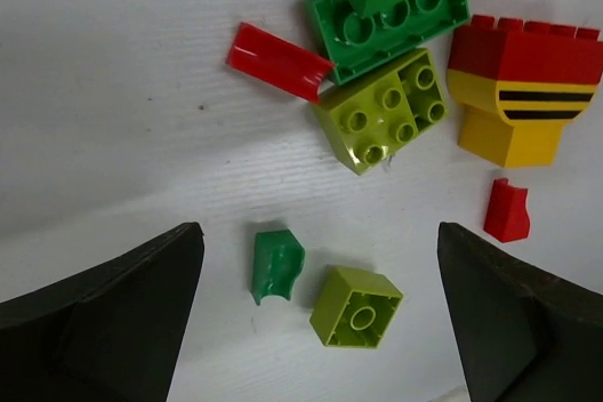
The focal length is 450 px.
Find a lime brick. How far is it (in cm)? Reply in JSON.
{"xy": [358, 303], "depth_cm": 20.7}
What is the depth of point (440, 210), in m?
0.235
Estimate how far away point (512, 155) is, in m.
0.197
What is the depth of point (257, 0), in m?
0.156
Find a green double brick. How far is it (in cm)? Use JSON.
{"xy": [372, 115], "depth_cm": 17.3}
